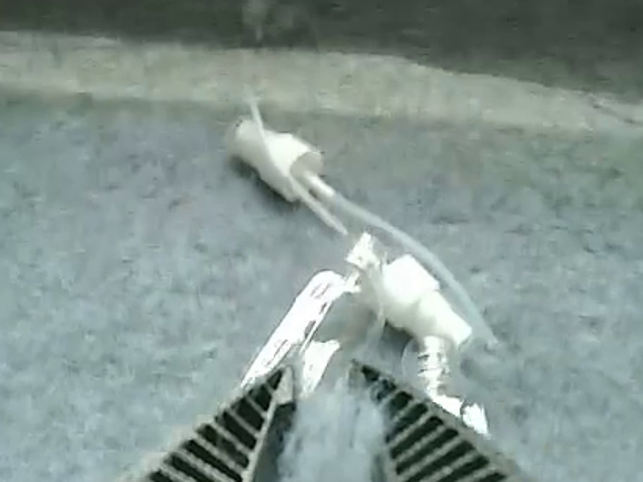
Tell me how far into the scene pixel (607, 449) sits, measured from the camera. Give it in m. Approximately 0.237m.
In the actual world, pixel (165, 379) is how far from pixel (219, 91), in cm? Approximately 16.1cm.
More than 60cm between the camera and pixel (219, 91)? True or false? False.
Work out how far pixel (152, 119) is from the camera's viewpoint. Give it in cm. Approximately 33.7cm.
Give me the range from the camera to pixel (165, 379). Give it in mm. Approximately 249mm.
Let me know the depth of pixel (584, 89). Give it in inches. Approximately 14.4in.
